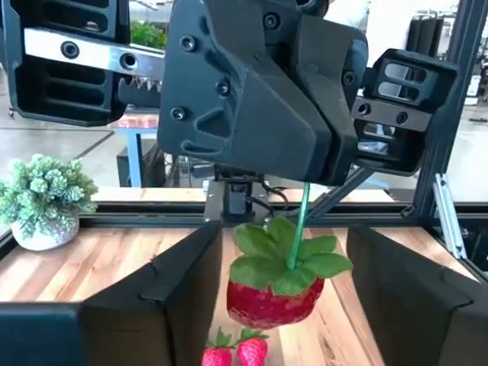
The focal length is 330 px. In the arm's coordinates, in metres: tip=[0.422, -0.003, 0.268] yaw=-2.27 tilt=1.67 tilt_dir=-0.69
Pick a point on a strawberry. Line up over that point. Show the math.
Strawberry: at (272, 303)
Where the gripper would land: (286, 242)
Gap right in the image ≈ -0.003 m
Gap up in the image ≈ 0.001 m
Image right, in the arm's axes = (cos(yaw), sin(yaw)) = (cos(-2.27), sin(-2.27)) = (-0.644, -0.765)
Image up, in the arm's axes = (-sin(yaw), cos(yaw)) = (0.765, -0.644)
Move = gap right · image right + gap up · image up = -0.003 · (-0.644, -0.765) + 0.001 · (0.765, -0.644) = (0.003, 0.002) m
Target = tip + move = (0.422, -0.003) + (0.003, 0.002) = (0.425, -0.001) m
Length of the move = √(0.003² + 0.002²) = 0.004 m
Lined up already (within 0.02 m)? 0.004 < 0.02, so yes
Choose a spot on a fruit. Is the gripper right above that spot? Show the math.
Fruit: at (252, 345)
Where the gripper would land: (286, 242)
Gap right in the image ≈ -0.012 m
Gap up in the image ≈ 0.191 m, after correcting for the viewing angle (in raw pixels, the point is below the landing spot)
Image right, in the arm's axes = (cos(yaw), sin(yaw)) = (cos(-2.27), sin(-2.27)) = (-0.644, -0.765)
Image up, in the arm's axes = (-sin(yaw), cos(yaw)) = (0.765, -0.644)
Move = gap right · image right + gap up · image up = -0.012 · (-0.644, -0.765) + 0.191 · (0.765, -0.644) = (0.154, -0.114) m
Target = tip + move = (0.422, -0.003) + (0.154, -0.114) = (0.576, -0.117) m
Length of the move = √(0.154² + (-0.114)²) = 0.192 m
Lined up (within 0.02 m)? 0.192 ≥ 0.02, so no
